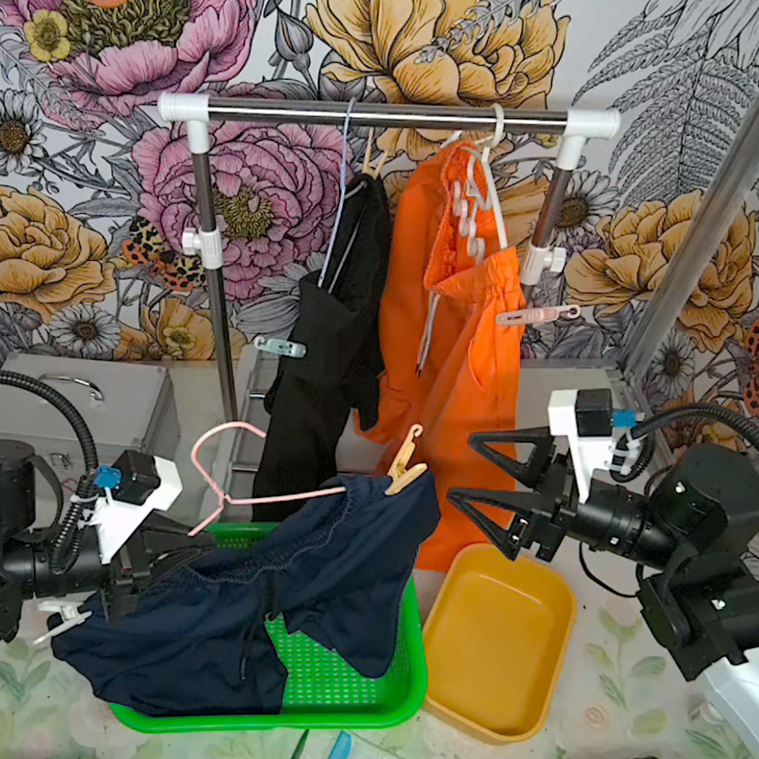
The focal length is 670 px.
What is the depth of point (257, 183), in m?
1.001
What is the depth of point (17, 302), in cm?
116.6
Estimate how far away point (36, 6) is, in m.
0.824
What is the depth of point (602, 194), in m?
1.021
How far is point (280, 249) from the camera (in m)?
1.088
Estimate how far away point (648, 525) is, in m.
0.562
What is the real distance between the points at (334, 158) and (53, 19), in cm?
40.1
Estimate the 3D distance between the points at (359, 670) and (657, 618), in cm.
42.3
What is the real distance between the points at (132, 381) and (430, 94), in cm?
57.7
